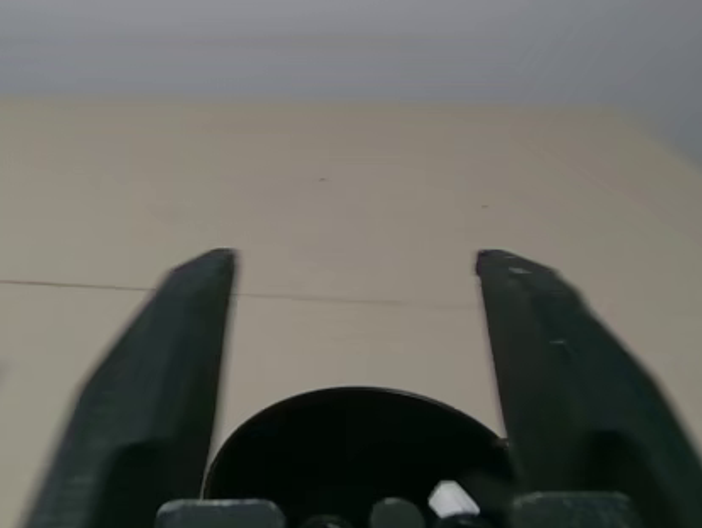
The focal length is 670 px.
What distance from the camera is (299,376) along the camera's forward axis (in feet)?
1.33

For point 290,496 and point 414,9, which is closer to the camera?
point 290,496

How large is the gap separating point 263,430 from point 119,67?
4.484 ft

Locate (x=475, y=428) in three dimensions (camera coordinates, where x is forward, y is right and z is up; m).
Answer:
(0.196, 0.035, -0.046)

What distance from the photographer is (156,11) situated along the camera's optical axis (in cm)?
133.4

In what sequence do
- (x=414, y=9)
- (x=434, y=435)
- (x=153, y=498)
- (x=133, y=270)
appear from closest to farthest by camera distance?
(x=153, y=498) < (x=434, y=435) < (x=133, y=270) < (x=414, y=9)

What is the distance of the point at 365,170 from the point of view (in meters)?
0.75

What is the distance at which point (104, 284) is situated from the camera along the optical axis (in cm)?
49.6

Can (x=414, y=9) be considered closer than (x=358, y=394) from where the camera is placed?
No

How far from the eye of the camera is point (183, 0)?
132.5 centimetres

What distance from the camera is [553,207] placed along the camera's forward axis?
665 mm

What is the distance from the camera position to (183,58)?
1.38m

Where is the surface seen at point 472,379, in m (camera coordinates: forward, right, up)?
(0.411, 0.071, -0.068)

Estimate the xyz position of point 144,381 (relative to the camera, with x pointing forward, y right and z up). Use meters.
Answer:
(0.090, -0.028, -0.016)

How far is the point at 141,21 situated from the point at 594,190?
40.59 inches

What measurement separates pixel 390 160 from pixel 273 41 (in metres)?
0.70

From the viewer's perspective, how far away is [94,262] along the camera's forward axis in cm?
52.9

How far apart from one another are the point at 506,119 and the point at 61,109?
666 mm

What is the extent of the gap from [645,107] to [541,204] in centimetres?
91.3

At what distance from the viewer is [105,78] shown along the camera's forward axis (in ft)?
4.59

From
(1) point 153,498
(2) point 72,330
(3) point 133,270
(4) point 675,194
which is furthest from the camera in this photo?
(4) point 675,194

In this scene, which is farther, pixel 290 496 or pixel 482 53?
pixel 482 53
